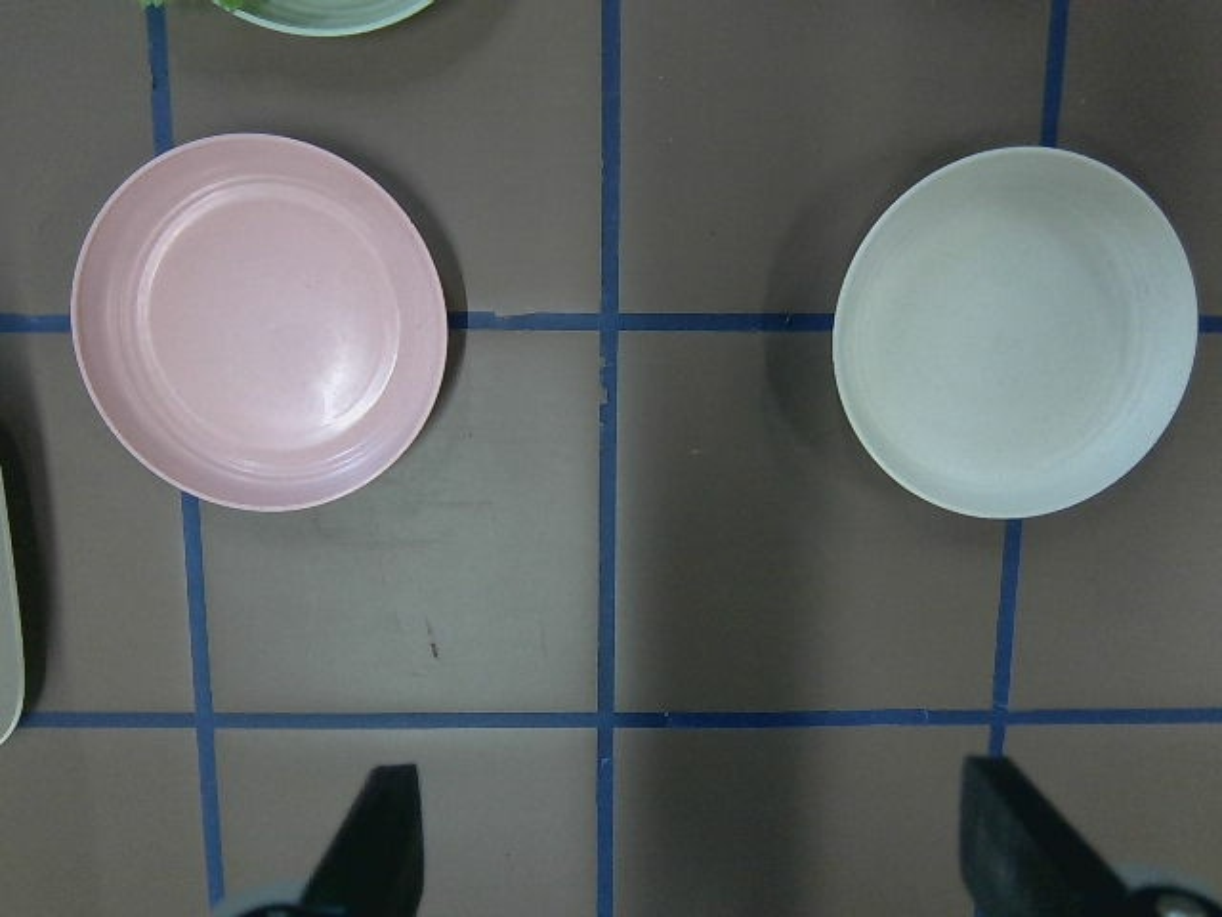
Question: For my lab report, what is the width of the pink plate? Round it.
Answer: Roughly 20 cm

